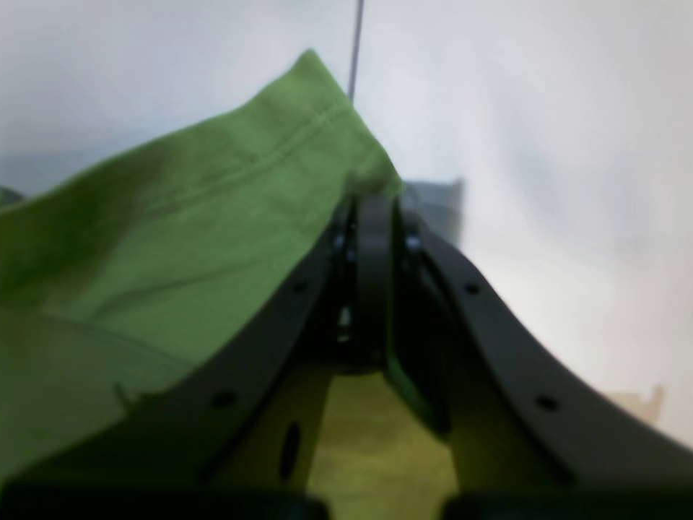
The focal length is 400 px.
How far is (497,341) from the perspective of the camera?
0.066m

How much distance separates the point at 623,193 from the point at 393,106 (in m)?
0.070

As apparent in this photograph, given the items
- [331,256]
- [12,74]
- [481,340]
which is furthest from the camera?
[12,74]

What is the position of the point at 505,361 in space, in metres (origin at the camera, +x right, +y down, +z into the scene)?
(0.026, 0.016, 0.062)

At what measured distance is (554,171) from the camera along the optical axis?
4.23 inches

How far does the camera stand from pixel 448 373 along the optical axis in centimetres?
8.0

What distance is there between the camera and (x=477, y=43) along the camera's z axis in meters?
0.103

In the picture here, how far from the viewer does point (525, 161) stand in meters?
0.108

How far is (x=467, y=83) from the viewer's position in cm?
10.6

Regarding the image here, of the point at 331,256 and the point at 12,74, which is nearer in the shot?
the point at 331,256

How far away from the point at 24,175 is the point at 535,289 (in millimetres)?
163

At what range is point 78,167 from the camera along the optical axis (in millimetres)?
130

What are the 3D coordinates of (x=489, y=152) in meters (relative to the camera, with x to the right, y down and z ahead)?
(0.041, -0.030, 0.109)

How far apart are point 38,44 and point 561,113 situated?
5.95 inches

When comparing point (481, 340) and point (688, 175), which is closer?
point (481, 340)

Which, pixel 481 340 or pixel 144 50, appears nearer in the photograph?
pixel 481 340

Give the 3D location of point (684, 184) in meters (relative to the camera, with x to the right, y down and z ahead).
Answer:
(0.096, -0.021, 0.103)

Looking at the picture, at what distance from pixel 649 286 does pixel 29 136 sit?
0.637 feet

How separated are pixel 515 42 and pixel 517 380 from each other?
90 millimetres

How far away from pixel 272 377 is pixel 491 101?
92 mm

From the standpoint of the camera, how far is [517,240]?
0.372 ft

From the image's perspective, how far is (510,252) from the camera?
0.376ft

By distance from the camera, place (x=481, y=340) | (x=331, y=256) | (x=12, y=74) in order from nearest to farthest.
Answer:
(x=481, y=340) < (x=331, y=256) < (x=12, y=74)
